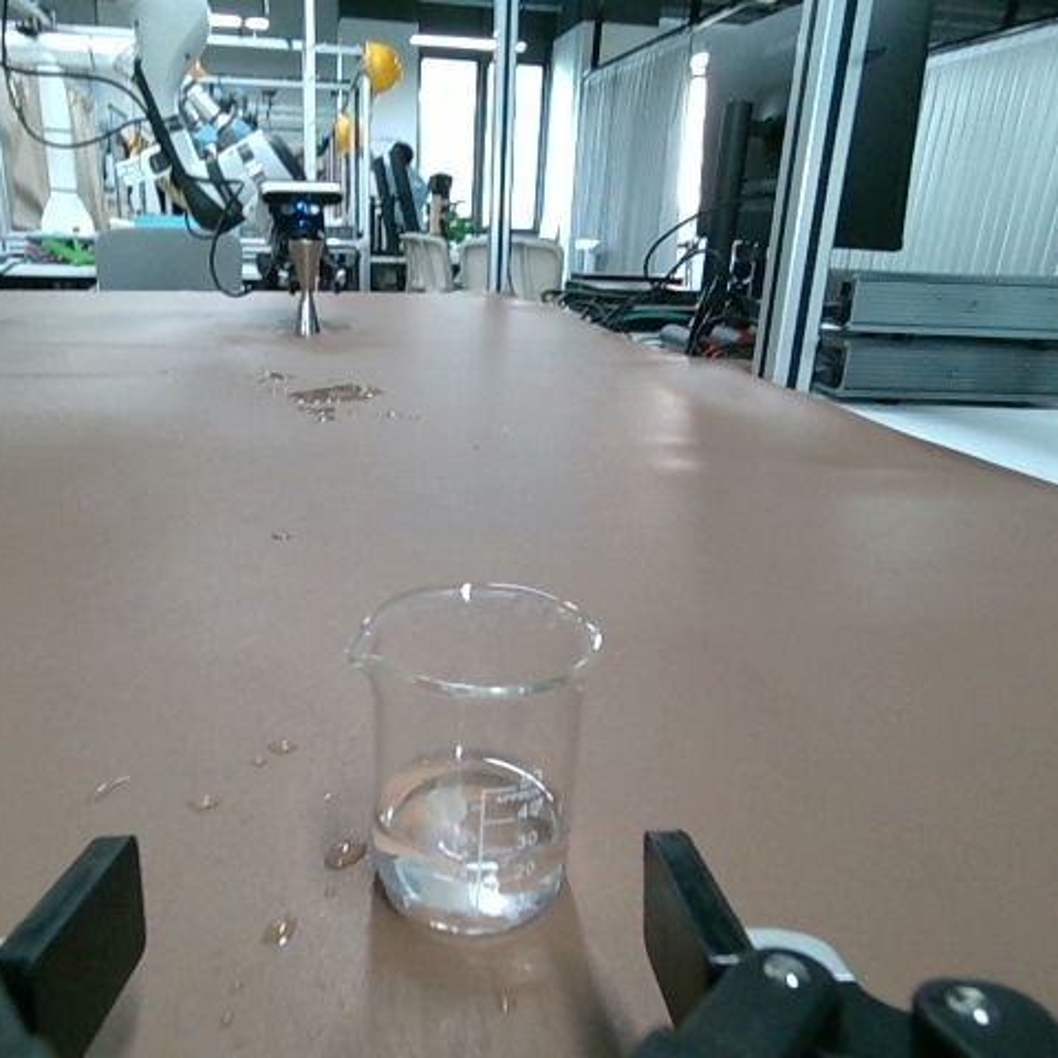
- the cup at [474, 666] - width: 4.3 cm
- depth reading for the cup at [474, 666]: 19.5 cm
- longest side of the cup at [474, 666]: 7.4 cm
